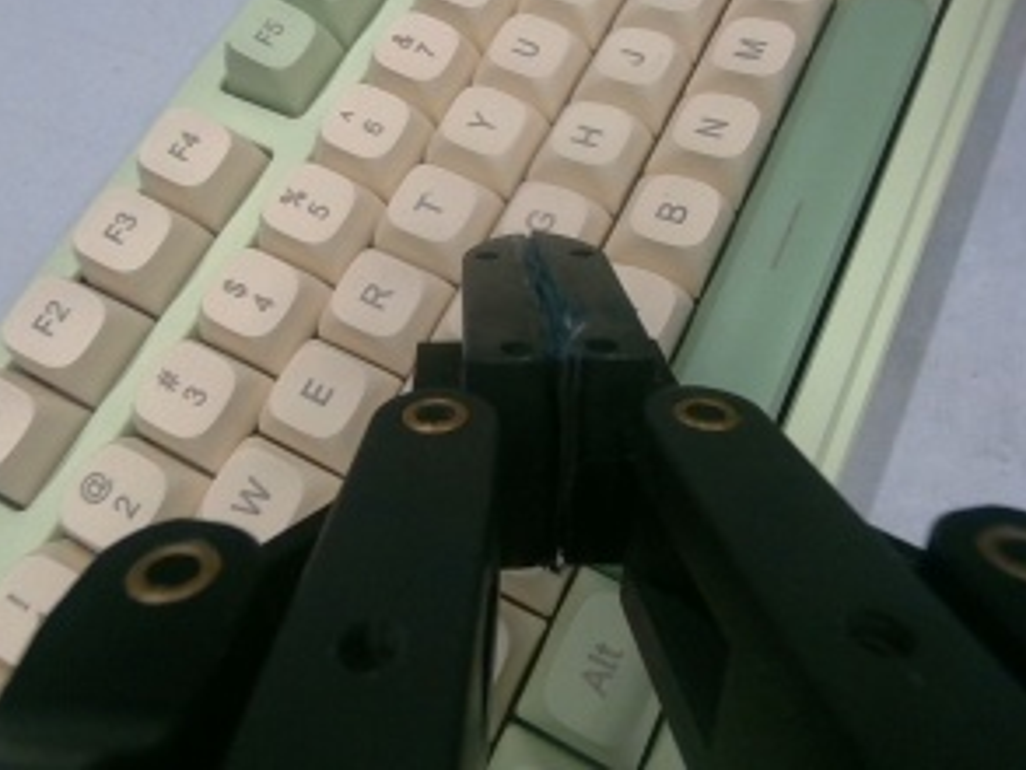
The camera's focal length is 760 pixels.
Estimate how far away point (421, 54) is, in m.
0.142
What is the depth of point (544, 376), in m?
0.079
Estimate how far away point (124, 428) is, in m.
0.124
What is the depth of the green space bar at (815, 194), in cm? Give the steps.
Physical size ≈ 1.7 cm
Endpoints: (763, 171), (859, 213)
Size in pixels = √((859 - 763)² + (213 - 171)²) = 105 px
Depth = focal length · physical size / size in pixels = 760 · 1.7 / 105 = 12.3 cm
